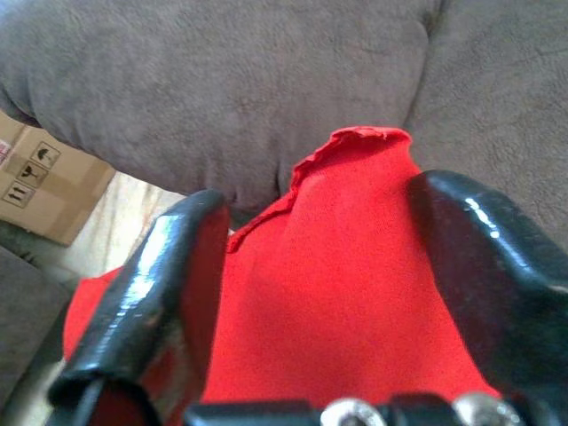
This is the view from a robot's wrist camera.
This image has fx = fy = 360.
Prompt: Which one is farther, camera-wise: the point at (202, 44) or the cardboard box @ (35, 173)?
Response: The cardboard box @ (35, 173) is the more distant one.

Prompt: Say whether the point at (160, 125) is located less than 0.26 meters from the camera that shot this.
Response: Yes

Prompt: How far does the camera sit from the point at (428, 19)?
Response: It's roughly 0.222 meters from the lens.

Prompt: When you look at this photo, can you tell me which of the two, the point at (233, 90) or the point at (458, 106), is positioned farther away from the camera that took it?
Response: The point at (458, 106).

Prompt: What distance separates the point at (428, 157) from the camera?
Response: Around 0.218 meters.

